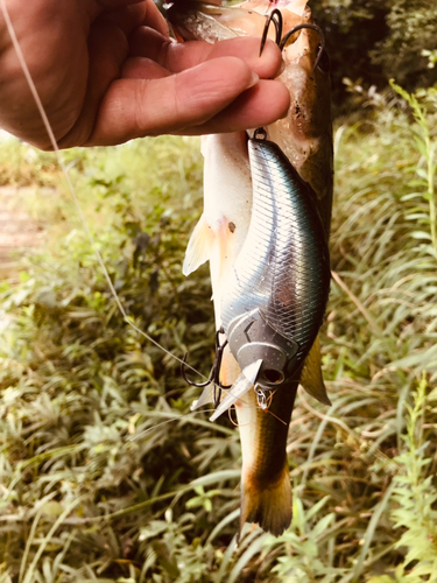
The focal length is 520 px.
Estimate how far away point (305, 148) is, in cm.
19.6
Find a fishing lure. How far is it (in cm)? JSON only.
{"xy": [273, 268], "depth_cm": 17.8}
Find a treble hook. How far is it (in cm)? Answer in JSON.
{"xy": [213, 370], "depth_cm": 19.3}
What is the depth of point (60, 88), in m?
0.192
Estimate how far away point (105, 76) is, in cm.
21.0
